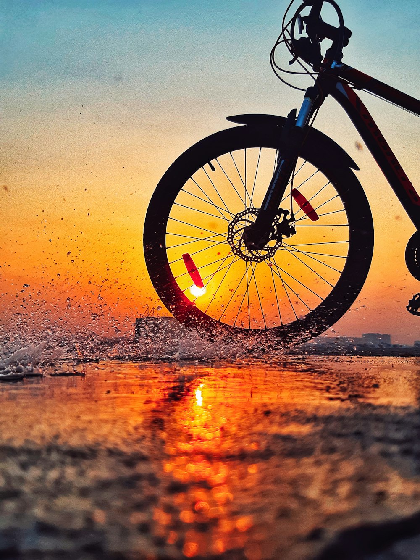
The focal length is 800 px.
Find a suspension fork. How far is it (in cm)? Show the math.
Location: (285, 161)
Opposite edges: (256, 241), (313, 85)
Size in the image = √((313 - 256)² + (241 - 85)²) = 166 px
Actual size ≈ 47.2 cm
Distance from the camera = focal length × actual size / size in the image = 800 × 47.2 / 166 = 227.5 cm
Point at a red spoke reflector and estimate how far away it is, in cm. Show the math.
Location: (192, 270)
Opposite edges: (184, 253), (201, 287)
Size in the image = √((201 - 184)² + (287 - 253)²) = 38 px
Actual size ≈ 11.4 cm
Distance from the camera = focal length × actual size / size in the image = 800 × 11.4 / 38 = 240.0 cm
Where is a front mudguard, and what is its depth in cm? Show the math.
Location: (310, 136)
Opposite edges: (228, 116), (358, 168)
Size in the image = √((358 - 228)² + (168 - 116)²) = 140 px
Actual size ≈ 40.1 cm
Distance from the camera = focal length × actual size / size in the image = 800 × 40.1 / 140 = 229.1 cm
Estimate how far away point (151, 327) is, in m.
2.502
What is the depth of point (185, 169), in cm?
230.8
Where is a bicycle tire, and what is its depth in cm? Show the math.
Location: (269, 142)
Opposite edges: (147, 213), (372, 251)
Size in the image = √((372 - 147)² + (251 - 213)²) = 228 px
Actual size ≈ 65.8 cm
Distance from the camera = focal length × actual size / size in the image = 800 × 65.8 / 228 = 230.9 cm
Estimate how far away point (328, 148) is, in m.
2.301
